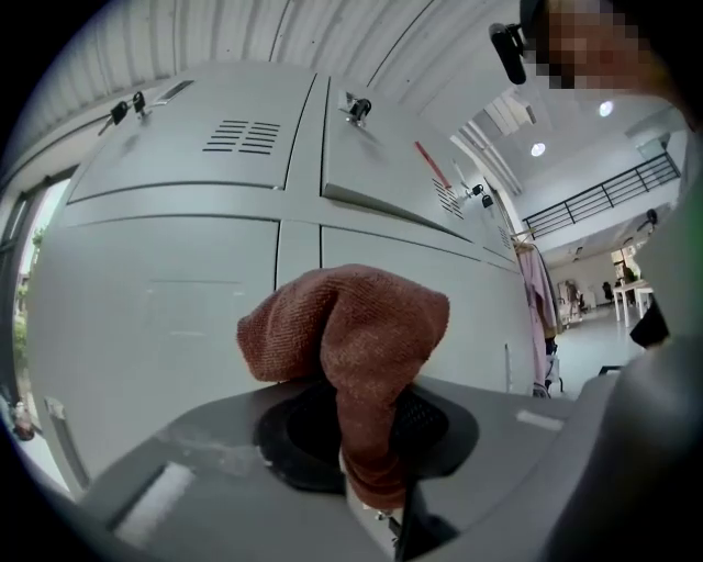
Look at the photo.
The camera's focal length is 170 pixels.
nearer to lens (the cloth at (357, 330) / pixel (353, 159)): cloth at (357, 330)
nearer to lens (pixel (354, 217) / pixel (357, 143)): pixel (354, 217)
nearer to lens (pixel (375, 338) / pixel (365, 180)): pixel (375, 338)
